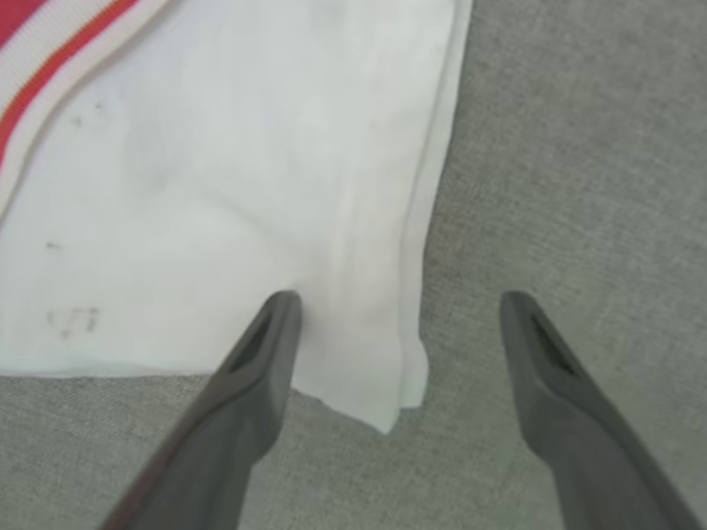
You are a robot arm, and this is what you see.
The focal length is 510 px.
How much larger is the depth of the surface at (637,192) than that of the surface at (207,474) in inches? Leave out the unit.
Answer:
2.5
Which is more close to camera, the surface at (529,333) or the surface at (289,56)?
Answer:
surface at (529,333)
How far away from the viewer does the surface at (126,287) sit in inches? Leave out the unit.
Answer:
5.1
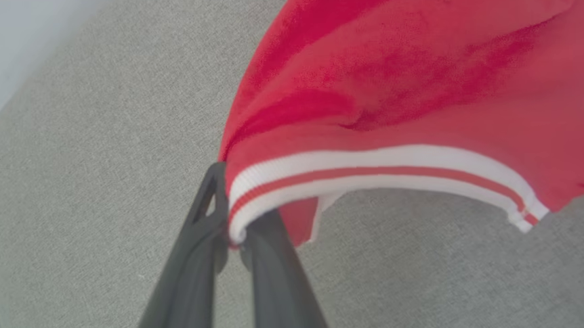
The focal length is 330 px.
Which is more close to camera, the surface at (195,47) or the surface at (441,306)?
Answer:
surface at (441,306)
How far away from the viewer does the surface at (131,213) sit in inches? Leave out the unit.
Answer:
10.4
